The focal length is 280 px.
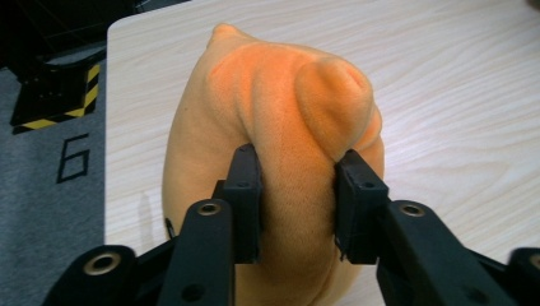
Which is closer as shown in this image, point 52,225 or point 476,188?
point 476,188

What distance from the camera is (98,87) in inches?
50.33

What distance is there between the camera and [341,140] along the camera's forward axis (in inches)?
3.46

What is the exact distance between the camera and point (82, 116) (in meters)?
1.183

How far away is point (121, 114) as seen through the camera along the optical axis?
0.902ft

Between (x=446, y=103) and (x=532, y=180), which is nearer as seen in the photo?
(x=532, y=180)

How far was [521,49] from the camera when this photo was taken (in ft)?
0.908

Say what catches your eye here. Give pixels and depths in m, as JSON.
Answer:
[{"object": "plush", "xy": [280, 103], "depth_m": 0.088}]

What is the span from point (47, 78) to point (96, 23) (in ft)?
1.269

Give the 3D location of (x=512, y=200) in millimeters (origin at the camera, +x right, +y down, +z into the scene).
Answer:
(172, 34, 194)

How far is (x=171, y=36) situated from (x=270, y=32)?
0.408 feet

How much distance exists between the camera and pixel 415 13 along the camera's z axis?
326mm

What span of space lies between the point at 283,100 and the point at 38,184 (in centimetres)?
125.9

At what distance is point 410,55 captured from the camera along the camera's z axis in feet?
0.936

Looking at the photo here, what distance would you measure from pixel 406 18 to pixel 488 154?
19.2 centimetres

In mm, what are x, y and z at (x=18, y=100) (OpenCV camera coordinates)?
(-1131, -239, 1233)

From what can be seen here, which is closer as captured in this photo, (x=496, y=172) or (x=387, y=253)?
(x=387, y=253)

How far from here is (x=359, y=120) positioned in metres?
0.084
